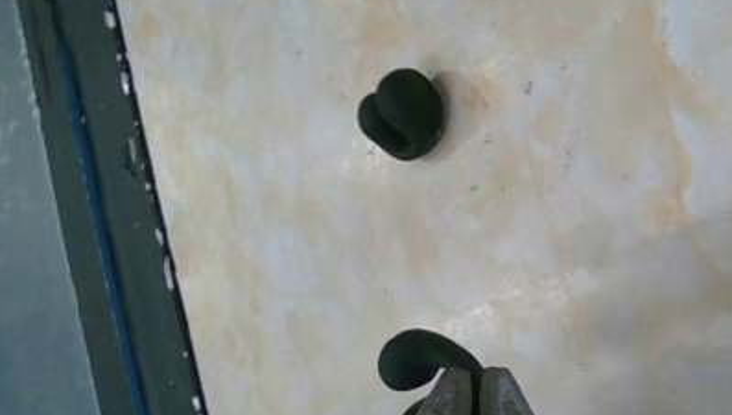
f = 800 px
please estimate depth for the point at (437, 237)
8.6 inches.
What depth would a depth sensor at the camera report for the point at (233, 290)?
12.7 inches.
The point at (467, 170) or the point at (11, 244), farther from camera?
The point at (11, 244).
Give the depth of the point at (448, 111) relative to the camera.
8.4 inches.
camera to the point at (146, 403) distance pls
15.9 inches.
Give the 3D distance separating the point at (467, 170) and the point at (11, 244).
17.4 inches.
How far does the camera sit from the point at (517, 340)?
7.7 inches.
